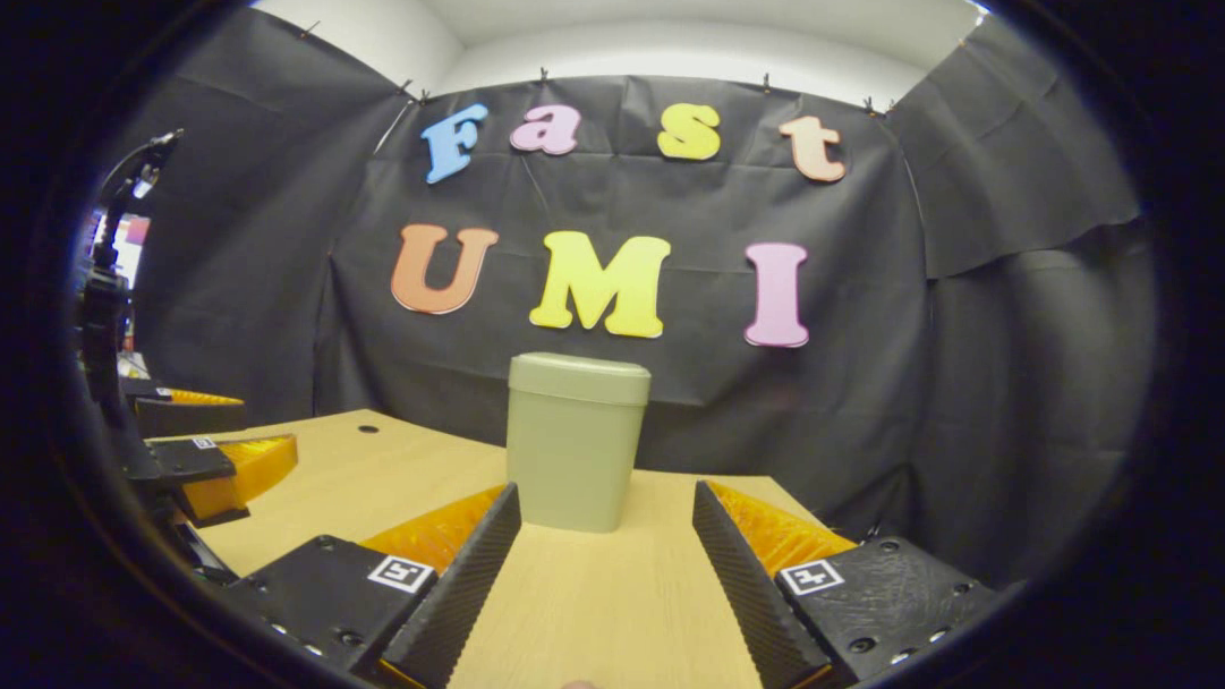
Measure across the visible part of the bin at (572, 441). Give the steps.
Real size ~ 18.5 cm
Edge pixels: (506, 434), (636, 452)
Size in pixels = sqrt((636 - 506)**2 + (452 - 434)**2) = 131 px
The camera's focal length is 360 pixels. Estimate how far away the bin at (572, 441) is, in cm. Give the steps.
Depth = focal length * real size / size in pixels = 360 * 18.5 / 131 = 50.8 cm
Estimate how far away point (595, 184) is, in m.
0.97
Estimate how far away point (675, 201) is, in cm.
92.7
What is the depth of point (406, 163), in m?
0.97
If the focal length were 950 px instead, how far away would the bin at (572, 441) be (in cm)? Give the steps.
Depth = focal length * real size / size in pixels = 950 * 18.5 / 131 = 134.2 cm
